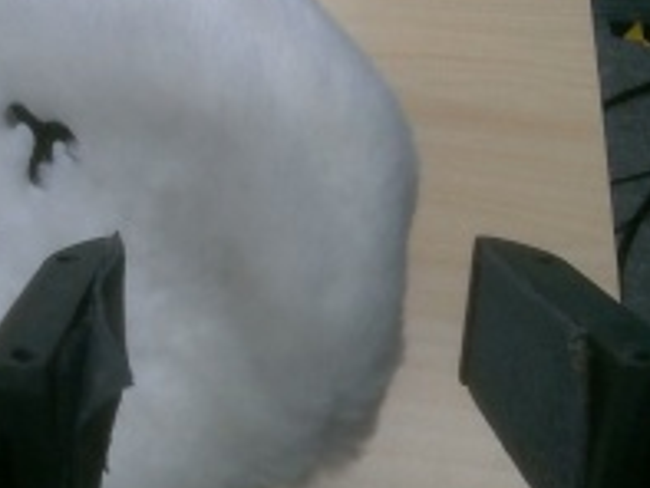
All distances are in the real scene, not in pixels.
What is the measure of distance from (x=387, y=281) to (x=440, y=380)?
0.488 ft

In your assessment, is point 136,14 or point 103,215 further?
point 103,215

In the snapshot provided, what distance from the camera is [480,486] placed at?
239 millimetres

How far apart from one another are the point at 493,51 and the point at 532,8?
0.033m

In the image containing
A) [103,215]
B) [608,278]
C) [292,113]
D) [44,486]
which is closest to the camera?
[44,486]

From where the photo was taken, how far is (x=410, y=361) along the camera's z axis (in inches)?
10.11

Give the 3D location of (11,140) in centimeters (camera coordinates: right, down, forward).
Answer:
(-6.4, -2.1, 13.9)

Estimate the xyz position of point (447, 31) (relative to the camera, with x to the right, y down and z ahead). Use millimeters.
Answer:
(53, -94, 327)

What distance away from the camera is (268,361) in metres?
0.118

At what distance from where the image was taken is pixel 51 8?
0.393ft

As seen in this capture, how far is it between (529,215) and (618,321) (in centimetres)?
21.3

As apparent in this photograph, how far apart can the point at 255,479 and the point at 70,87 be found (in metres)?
0.078

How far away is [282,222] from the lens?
0.373ft

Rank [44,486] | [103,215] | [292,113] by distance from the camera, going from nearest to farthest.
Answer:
[44,486]
[292,113]
[103,215]

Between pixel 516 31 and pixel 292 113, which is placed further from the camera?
pixel 516 31

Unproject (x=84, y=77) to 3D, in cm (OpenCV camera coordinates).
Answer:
(-4.3, -3.0, 12.3)

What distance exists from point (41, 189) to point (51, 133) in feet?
0.041

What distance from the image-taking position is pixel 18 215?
0.143m

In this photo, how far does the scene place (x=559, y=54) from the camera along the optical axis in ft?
1.065

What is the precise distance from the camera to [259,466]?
0.123 metres

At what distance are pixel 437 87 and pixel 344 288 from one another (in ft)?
0.712

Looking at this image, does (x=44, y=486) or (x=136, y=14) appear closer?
(x=44, y=486)

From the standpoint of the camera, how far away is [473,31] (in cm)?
32.7
